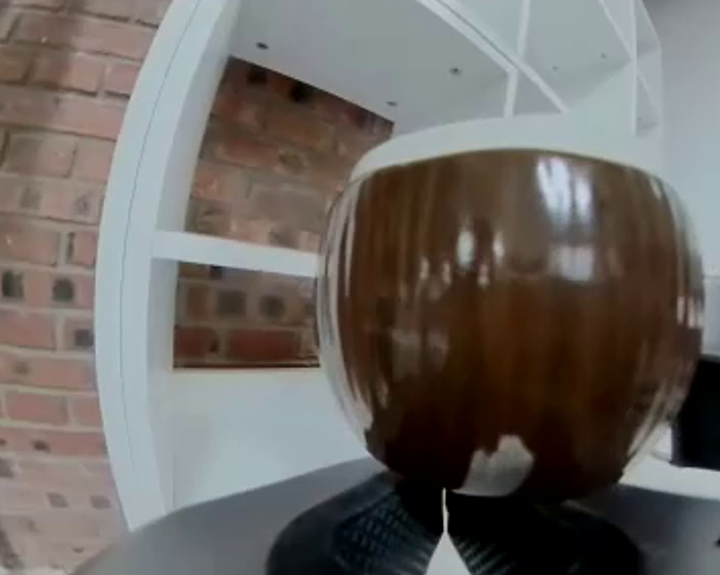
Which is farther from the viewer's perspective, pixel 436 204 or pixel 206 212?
pixel 206 212

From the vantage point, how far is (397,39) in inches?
10.46

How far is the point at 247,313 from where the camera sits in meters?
0.50

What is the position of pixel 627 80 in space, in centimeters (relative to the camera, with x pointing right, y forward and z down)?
(55.5, 43.6, -47.9)

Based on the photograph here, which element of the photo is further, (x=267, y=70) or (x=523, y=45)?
(x=267, y=70)

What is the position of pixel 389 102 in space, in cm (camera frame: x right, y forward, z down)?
(3.2, 40.2, -26.3)

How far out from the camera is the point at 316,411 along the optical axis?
0.48m

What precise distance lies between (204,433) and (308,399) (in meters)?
0.16

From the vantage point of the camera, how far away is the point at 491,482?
0.202 feet

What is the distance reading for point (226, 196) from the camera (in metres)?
0.46

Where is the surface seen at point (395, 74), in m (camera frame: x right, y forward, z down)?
(0.031, 0.330, -0.258)

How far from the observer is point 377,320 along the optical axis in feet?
0.23

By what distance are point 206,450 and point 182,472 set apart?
47mm

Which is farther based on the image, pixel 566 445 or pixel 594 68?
pixel 594 68

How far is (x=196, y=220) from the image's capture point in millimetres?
445

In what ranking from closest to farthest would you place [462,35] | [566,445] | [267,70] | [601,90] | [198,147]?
[566,445] → [462,35] → [198,147] → [267,70] → [601,90]

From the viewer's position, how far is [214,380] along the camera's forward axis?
1.362 feet

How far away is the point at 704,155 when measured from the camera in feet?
1.98

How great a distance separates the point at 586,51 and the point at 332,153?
0.61 meters

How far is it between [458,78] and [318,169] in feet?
0.91

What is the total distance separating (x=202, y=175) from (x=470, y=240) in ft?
1.58

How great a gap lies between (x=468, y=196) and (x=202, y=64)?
0.696ft

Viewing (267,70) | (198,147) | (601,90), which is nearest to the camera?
(198,147)
